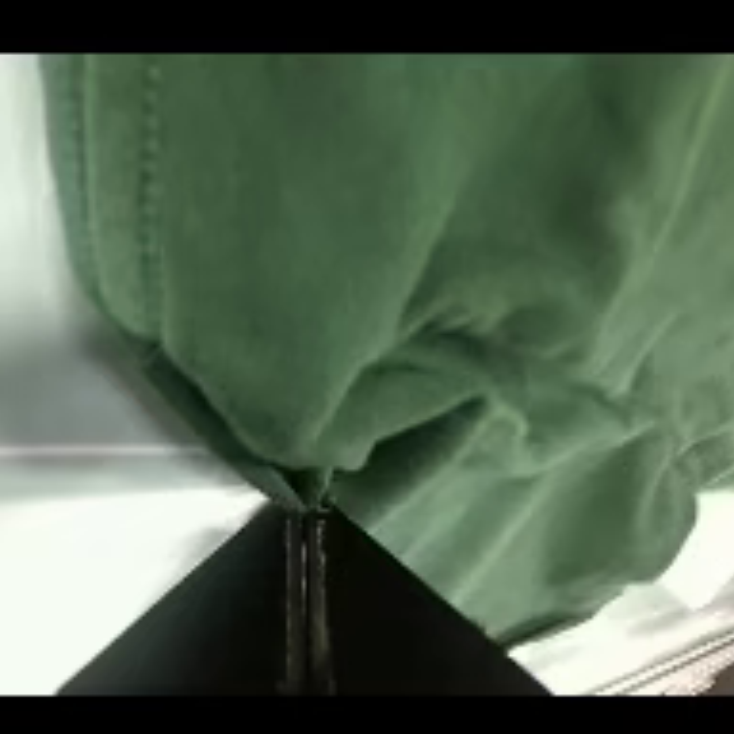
### So how far away from us is the surface at (59, 659) in this picture?
I'd estimate 171mm.

### ok so the surface at (5, 166) and the surface at (47, 632), which one is further away from the camera in this shot
The surface at (47, 632).

### What's the distance to the surface at (139, 380) from the camera position?
136mm from the camera.

### The surface at (5, 166) to the surface at (70, 277), how far?
Roughly 19mm in a straight line.

### Depth of the surface at (70, 277) from the viewer?
Roughly 118mm from the viewpoint.

### closest to cam between the surface at (105, 97) and the surface at (108, 319)?
That would be the surface at (105, 97).

### How much distance lies between the surface at (47, 632) and the surface at (105, 97), point to point?
Looks like 103mm.

